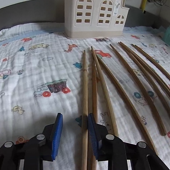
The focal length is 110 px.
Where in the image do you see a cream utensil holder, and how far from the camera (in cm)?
(94, 13), 23.5 cm

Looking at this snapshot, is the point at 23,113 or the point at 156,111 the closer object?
the point at 23,113

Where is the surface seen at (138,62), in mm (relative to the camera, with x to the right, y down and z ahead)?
(123, -52, 224)

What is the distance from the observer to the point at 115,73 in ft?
0.646

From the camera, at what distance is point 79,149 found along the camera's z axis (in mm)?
105

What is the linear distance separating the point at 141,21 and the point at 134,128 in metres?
0.568

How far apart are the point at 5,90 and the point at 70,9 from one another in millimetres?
224

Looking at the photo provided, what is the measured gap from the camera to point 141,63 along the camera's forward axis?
0.227 meters

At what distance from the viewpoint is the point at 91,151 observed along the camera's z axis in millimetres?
104

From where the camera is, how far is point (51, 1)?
0.269 metres

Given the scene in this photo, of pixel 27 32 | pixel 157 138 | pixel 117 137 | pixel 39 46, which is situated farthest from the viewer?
pixel 27 32

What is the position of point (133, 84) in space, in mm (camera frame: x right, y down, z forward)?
(88, -2, 184)

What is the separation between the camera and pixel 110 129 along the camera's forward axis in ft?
0.415

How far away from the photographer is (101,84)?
0.563 feet

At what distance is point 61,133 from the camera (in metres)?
0.115

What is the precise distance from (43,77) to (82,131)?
10.6 centimetres

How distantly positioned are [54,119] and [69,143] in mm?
36

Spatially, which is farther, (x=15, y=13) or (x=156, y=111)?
(x=15, y=13)
